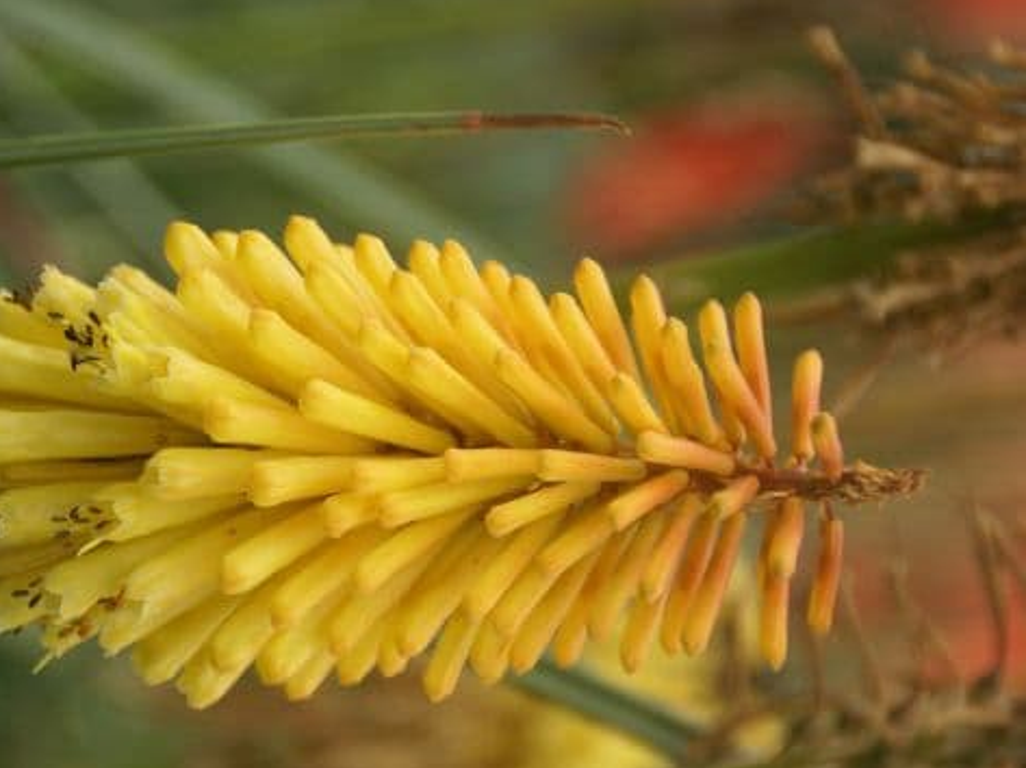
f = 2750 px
- What would you say the width of the orange flower tip at pixel (825, 578) is, in millimetres? Answer in JSON.
- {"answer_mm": 3}
- Camera distance of the yellow flower spike at pixel (326, 469), in millimetres? Answer in JSON.
- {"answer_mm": 323}
- Quick one: depth of the orange flower tip at pixel (825, 578), in millimetres? Answer in JSON.
- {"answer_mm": 337}
- Estimate the camera's range to the pale yellow floret at pixel (63, 434). In millimetres, please. Answer in JSON.
- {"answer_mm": 327}
